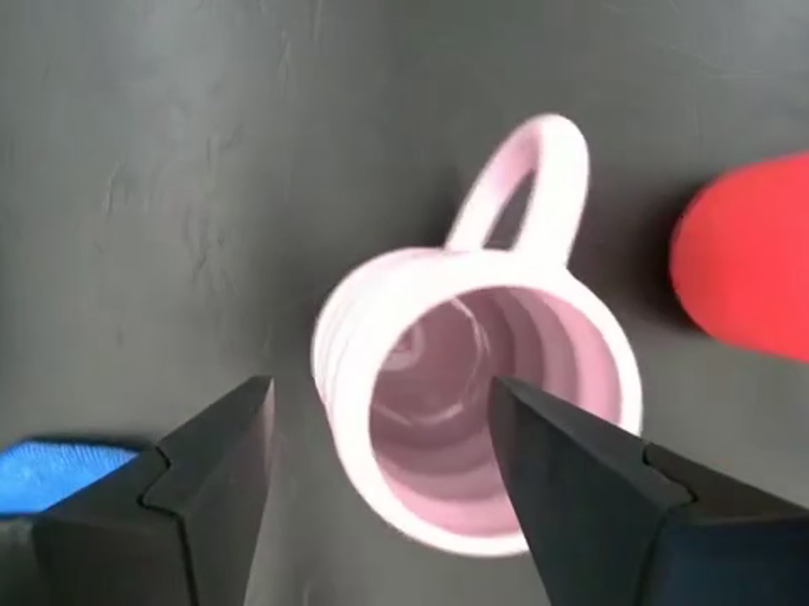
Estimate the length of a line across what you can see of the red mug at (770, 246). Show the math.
Actual span ≈ 7.4 cm
Edge pixels: (770, 160), (770, 350)
Span in the image = 350 - 160 = 190 px
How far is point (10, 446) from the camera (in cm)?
22.7
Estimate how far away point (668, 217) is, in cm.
24.9
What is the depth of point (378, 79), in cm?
23.3
